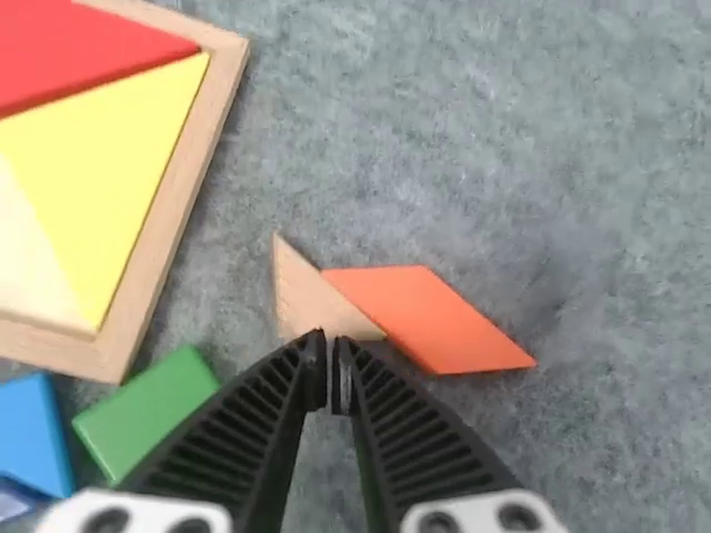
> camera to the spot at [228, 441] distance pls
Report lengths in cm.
Its depth is about 9.1 centimeters.
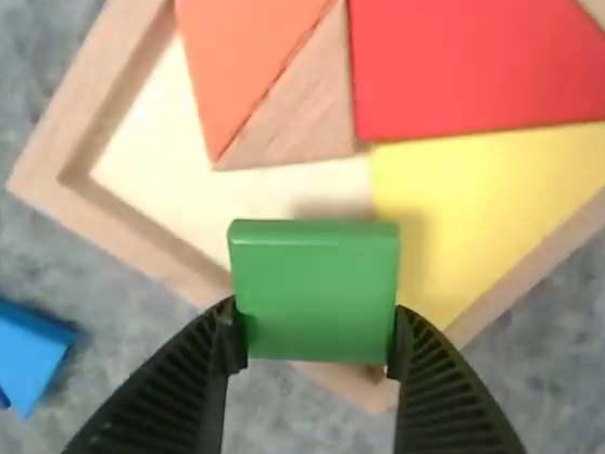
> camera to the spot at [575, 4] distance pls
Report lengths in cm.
Its depth is about 10.1 centimeters.
